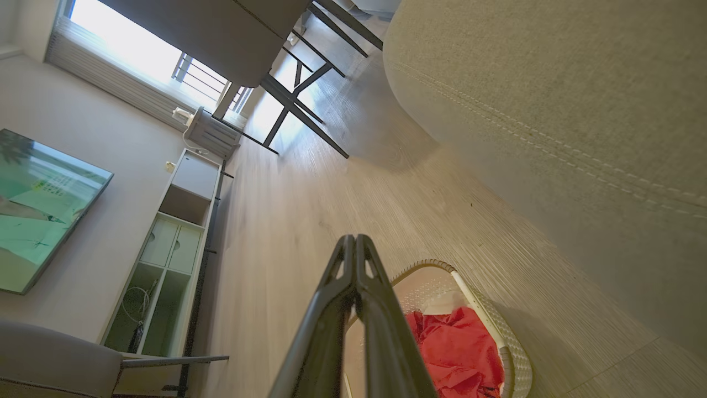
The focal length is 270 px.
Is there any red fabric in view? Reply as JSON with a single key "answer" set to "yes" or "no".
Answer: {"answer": "yes"}
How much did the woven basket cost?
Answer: I can't tell from the photo.
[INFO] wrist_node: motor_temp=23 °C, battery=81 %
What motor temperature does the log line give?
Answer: The log line gives a motor temperature of 23 °C.
From the camera's point of view, is the low cabinet at (177, 243) more than 300 cm away? Answer yes or no.
Answer: no
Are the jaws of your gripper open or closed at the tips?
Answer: The tips of my gripper's jaws are closed together.
